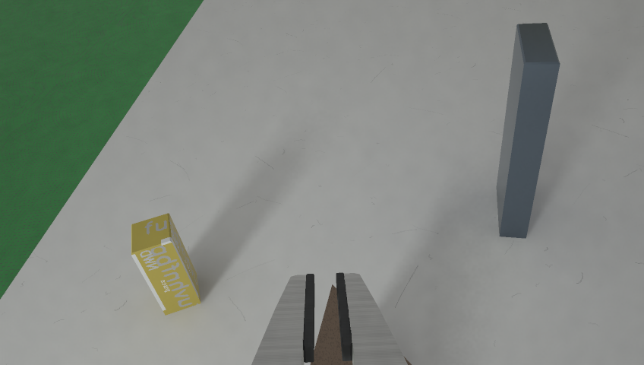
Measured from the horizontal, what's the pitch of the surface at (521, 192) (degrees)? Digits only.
90
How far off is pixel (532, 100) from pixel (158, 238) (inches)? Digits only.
8
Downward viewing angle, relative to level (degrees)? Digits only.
38
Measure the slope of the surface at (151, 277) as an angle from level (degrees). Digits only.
90
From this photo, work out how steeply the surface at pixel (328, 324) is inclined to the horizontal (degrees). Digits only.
59
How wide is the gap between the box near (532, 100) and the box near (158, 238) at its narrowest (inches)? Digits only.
8
